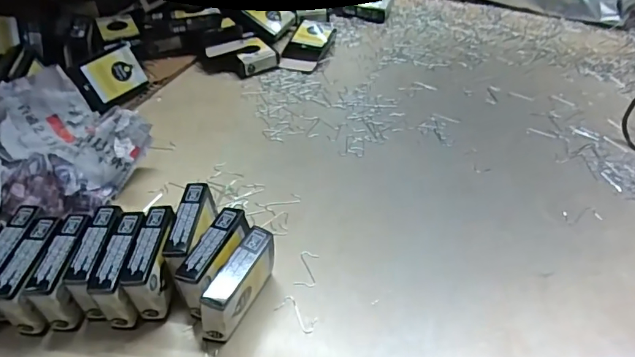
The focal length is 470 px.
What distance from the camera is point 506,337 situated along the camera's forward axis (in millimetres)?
359

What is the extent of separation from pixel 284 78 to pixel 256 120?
8.9cm

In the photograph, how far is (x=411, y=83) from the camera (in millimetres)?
609

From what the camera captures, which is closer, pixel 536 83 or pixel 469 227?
pixel 469 227

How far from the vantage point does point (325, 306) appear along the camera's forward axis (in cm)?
37.9

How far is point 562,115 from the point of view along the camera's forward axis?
0.56m

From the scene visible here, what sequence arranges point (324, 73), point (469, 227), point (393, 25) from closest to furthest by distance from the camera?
point (469, 227) → point (324, 73) → point (393, 25)

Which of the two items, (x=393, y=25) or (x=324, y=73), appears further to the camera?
(x=393, y=25)

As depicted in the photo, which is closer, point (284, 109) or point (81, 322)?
point (81, 322)

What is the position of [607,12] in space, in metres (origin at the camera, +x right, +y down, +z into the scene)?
(0.442, -0.252, 0.712)

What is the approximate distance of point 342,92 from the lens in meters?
0.59

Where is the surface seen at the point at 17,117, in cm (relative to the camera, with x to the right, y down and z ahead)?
(-31.3, -6.4, 48.8)

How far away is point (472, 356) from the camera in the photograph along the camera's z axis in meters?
0.35

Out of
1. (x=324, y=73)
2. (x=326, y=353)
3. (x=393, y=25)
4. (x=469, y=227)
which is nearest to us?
(x=326, y=353)

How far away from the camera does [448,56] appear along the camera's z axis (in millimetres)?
656

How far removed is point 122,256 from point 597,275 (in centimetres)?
39.1

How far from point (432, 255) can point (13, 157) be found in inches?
16.70

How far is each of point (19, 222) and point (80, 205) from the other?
0.08 m

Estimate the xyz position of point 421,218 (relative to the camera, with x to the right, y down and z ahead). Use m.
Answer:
(0.099, 0.038, 0.446)

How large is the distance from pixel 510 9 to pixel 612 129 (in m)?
0.31

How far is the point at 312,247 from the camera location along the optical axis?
0.42 m

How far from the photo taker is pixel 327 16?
2.345ft

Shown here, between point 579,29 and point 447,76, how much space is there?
0.26 m
